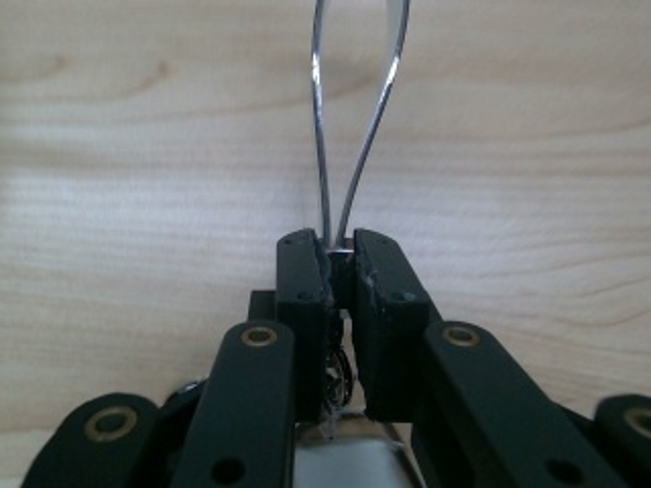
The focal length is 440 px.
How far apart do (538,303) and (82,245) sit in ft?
0.450

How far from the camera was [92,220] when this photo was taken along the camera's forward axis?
129mm

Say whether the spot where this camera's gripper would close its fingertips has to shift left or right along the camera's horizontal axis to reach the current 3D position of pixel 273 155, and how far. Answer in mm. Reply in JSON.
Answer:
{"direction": "left", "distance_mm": 18}

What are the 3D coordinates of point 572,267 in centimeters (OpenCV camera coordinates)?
(7.5, 0.7, 13.9)

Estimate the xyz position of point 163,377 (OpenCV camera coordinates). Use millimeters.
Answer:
(-46, 38, 123)

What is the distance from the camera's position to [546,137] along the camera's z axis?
146 millimetres

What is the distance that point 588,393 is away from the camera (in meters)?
0.132

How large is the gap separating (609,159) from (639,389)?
70 mm

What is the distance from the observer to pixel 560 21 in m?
0.154

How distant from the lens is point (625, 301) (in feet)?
0.453

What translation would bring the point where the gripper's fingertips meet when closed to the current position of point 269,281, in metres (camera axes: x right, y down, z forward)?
(-0.018, 0.005, 0.017)

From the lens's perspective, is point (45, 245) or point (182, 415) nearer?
point (182, 415)

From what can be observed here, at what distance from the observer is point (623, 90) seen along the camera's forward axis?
151mm

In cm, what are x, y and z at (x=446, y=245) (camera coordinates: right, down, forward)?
(3.6, 0.0, 13.7)

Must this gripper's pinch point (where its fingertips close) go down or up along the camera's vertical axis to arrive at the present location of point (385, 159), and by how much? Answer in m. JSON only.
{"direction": "up", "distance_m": 0.033}

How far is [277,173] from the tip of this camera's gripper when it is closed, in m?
0.040

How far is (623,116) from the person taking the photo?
0.490 feet

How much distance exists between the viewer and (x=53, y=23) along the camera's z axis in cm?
13.9

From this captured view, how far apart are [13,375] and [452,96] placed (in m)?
0.157

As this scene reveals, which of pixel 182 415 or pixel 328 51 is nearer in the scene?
pixel 182 415

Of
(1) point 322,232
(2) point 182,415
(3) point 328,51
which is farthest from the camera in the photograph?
(3) point 328,51

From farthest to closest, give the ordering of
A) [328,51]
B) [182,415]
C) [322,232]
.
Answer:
1. [328,51]
2. [322,232]
3. [182,415]

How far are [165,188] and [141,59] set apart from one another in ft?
0.146

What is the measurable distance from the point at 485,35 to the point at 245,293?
0.117m

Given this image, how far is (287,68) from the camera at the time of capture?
0.143 metres

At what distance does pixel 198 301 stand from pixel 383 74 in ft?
0.305
